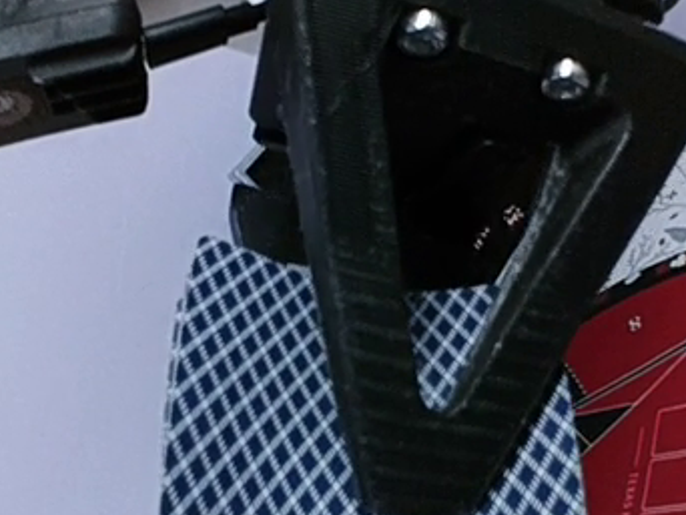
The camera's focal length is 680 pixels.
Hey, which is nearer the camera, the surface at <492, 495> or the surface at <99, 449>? the surface at <492, 495>
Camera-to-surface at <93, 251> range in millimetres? 671 mm
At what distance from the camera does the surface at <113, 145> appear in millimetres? 715 mm
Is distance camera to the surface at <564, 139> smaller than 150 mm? yes
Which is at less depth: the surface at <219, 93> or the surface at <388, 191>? the surface at <388, 191>
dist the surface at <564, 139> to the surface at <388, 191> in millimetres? 32 mm
